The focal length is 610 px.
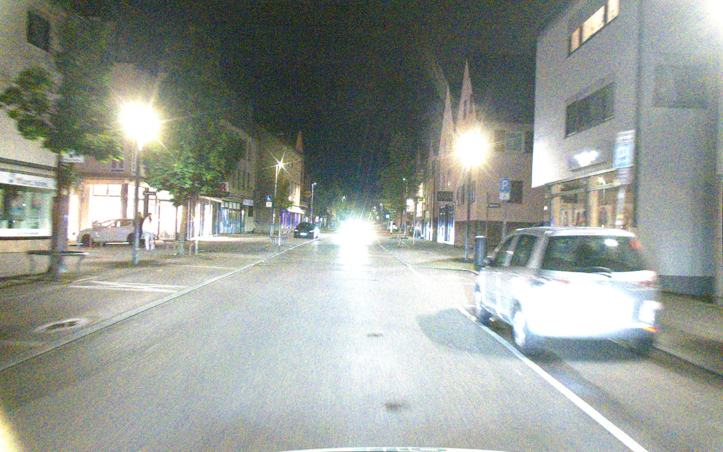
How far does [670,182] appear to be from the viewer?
16.1m

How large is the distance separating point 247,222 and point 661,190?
51391 mm

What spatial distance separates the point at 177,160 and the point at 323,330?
1615 cm

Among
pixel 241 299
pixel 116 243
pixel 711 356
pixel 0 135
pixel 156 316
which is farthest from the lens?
pixel 116 243

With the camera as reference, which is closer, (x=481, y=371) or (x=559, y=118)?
(x=481, y=371)

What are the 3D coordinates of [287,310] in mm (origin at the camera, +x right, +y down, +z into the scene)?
(-1456, 1525, 11027)

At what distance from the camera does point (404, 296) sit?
1339 cm

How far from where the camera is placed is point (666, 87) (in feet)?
65.2

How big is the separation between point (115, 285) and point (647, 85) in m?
14.1

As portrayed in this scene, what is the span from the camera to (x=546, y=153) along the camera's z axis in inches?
947

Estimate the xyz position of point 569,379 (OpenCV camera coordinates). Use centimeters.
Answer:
(217, 161, 655)

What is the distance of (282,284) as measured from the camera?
15.5 metres

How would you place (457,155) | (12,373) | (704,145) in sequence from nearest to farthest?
(12,373), (704,145), (457,155)

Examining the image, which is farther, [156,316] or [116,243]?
[116,243]

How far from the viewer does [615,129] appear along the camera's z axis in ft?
58.5

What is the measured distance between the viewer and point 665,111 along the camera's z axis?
16.1 meters

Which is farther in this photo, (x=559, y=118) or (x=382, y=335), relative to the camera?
(x=559, y=118)

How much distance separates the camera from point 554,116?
23.4 m

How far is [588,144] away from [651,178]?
3992 millimetres

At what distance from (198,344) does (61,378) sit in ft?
6.31

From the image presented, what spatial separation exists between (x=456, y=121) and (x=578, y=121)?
999 inches

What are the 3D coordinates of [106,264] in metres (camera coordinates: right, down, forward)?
(-8.29, 1.27, 19.30)

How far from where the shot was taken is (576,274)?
706cm
